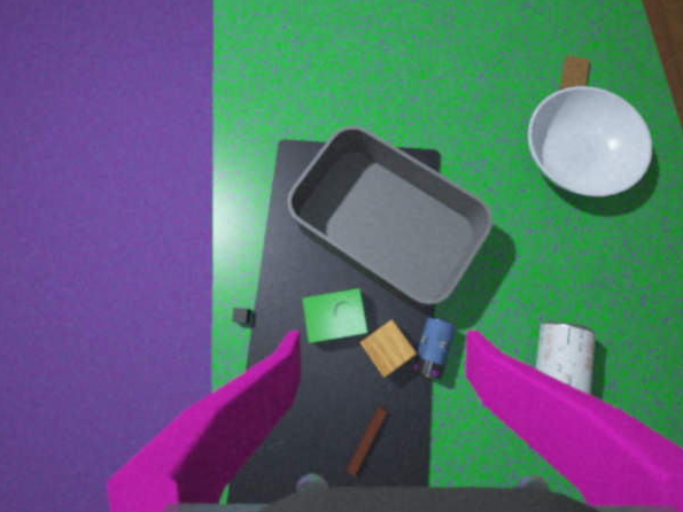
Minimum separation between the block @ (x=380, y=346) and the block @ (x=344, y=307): 0.4 cm
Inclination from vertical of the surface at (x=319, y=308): 90 degrees
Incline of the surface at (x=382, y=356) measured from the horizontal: 0 degrees
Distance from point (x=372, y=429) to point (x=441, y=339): 12.7 cm
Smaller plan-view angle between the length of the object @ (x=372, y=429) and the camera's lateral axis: 60 degrees
